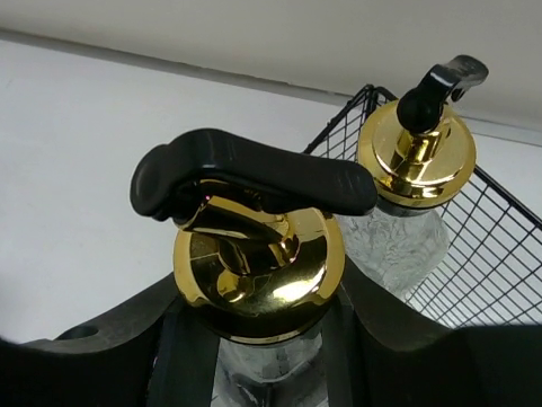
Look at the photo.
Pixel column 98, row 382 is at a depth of 0.052m.
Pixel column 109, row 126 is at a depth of 0.532m.
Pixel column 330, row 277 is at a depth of 0.100m.
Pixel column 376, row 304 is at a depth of 0.088m.
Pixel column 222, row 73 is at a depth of 0.570m.
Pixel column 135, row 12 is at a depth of 0.533m.
